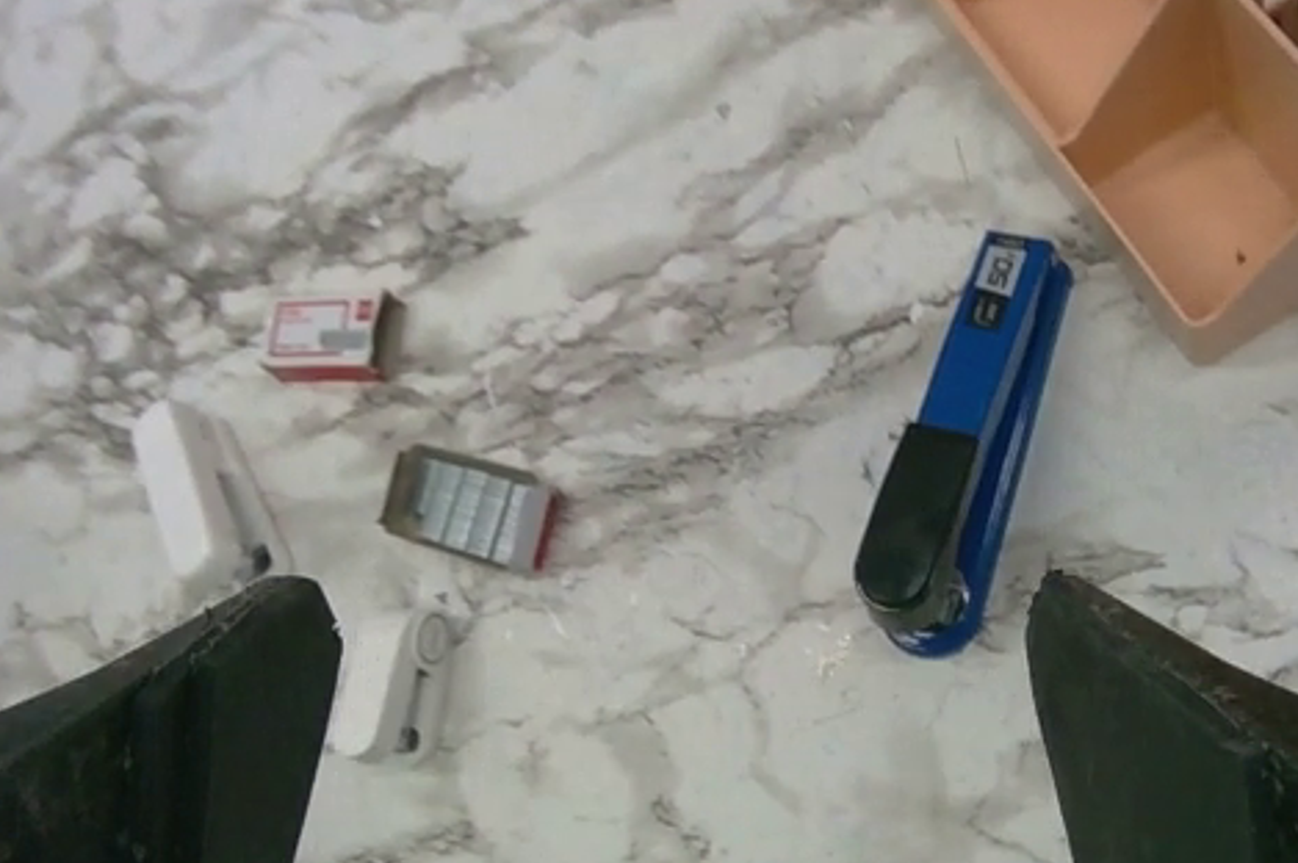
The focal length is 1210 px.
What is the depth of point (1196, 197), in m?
0.431
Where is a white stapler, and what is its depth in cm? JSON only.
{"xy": [217, 535], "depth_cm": 52.1}
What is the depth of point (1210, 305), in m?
0.420
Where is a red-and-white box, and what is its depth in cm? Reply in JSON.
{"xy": [325, 336], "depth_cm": 56.1}
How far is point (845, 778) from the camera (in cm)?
43.3
